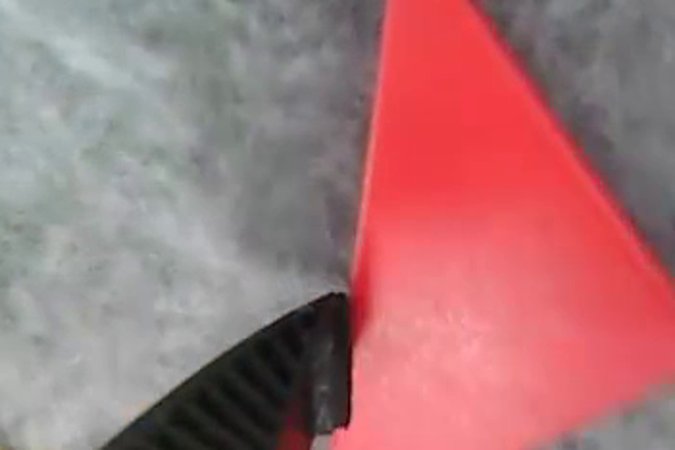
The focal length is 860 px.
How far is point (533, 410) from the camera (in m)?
0.12
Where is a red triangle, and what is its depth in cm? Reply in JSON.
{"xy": [518, 314], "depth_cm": 11.4}
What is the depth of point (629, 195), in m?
0.12
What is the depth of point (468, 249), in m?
0.11
